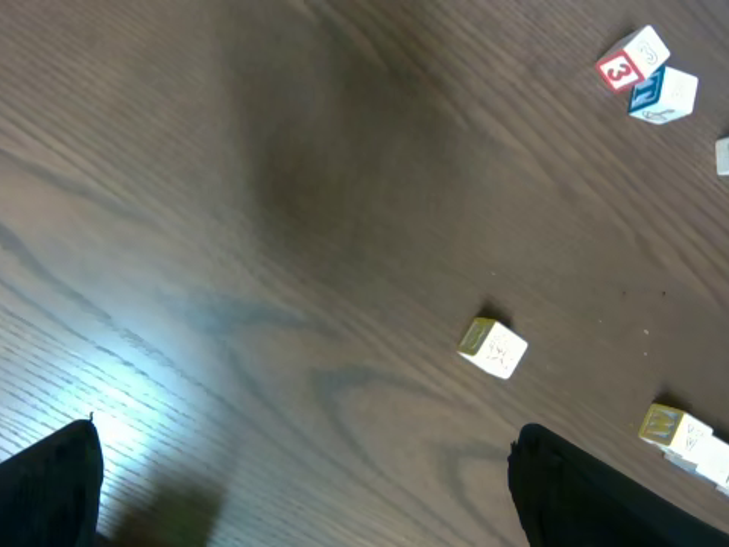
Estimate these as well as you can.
**Question:** In the direction the fingers point, how far is the block seen at 632,60 ahead of the jaws?
[A] 48.9 cm [B] 21.6 cm [C] 32.5 cm [D] 73.5 cm
**Answer:** C

**Question:** Give the two-axis move, ignoring depth, that centers the gripper on the block seen at 632,60.
[A] right: 24.1 cm; up: 5.6 cm [B] left: 24.1 cm; up: 5.6 cm [C] left: 24.1 cm; down: 5.6 cm [D] right: 24.1 cm; down: 5.6 cm
**Answer:** A

